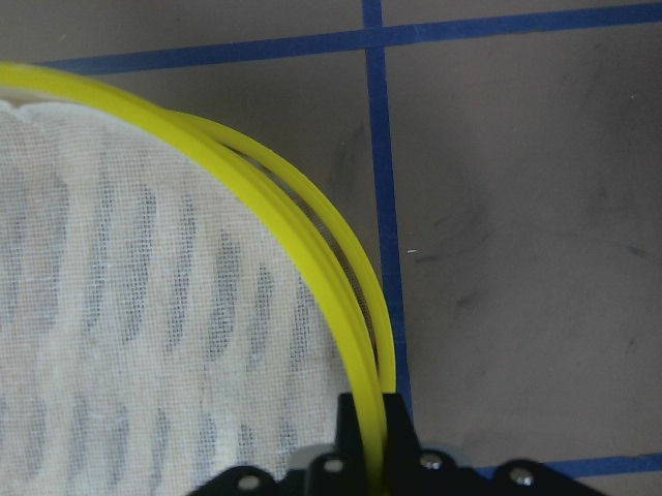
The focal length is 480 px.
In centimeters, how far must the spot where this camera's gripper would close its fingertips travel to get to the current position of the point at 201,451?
7.3

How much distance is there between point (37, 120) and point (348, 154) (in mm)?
141

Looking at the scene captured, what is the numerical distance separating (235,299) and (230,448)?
0.189 feet

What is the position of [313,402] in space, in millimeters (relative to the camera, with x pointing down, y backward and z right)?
(58, -175, -9)

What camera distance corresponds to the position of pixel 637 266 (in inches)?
9.97

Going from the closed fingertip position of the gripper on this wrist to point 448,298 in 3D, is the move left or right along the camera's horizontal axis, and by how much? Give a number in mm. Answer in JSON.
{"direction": "right", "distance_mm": 49}

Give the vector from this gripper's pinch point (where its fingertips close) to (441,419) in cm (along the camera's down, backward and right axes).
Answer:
(3.4, -9.8, 4.5)

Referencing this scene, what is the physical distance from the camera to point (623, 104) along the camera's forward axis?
0.821 ft

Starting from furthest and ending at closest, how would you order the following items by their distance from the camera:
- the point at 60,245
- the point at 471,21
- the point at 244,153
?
1. the point at 471,21
2. the point at 60,245
3. the point at 244,153

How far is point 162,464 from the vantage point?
0.194m

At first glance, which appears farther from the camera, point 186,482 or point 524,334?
point 524,334

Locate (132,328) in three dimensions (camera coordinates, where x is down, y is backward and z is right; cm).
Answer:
(3.7, -21.4, -9.1)

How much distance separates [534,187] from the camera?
253mm

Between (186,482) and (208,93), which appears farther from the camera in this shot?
(208,93)

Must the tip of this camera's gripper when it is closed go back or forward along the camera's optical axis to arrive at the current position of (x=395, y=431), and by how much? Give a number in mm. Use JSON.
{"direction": "back", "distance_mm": 28}

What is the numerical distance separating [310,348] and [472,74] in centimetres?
16.9

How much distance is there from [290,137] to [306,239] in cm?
13.9

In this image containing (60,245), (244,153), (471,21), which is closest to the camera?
(244,153)

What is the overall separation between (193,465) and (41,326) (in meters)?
0.096

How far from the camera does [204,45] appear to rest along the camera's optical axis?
252 millimetres

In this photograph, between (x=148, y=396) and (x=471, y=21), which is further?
(x=471, y=21)

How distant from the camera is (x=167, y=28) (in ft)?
0.828

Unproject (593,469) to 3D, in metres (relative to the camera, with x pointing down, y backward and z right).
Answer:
(0.122, -0.257, 0.138)

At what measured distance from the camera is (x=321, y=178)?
0.254 meters

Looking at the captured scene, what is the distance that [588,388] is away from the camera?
0.840 ft

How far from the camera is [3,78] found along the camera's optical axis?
0.443 ft

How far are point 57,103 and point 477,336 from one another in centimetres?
21.7
